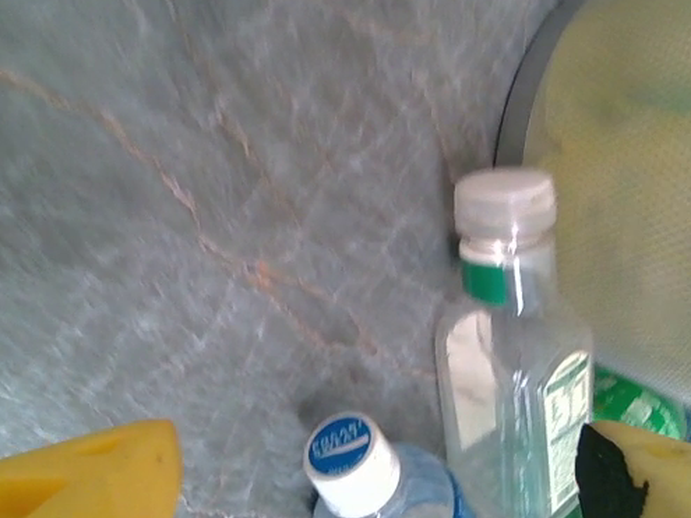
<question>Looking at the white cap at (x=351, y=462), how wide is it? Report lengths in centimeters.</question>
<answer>2.9 centimeters</answer>
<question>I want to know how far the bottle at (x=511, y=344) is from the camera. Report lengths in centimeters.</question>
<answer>Roughly 22.4 centimeters from the viewpoint.</answer>
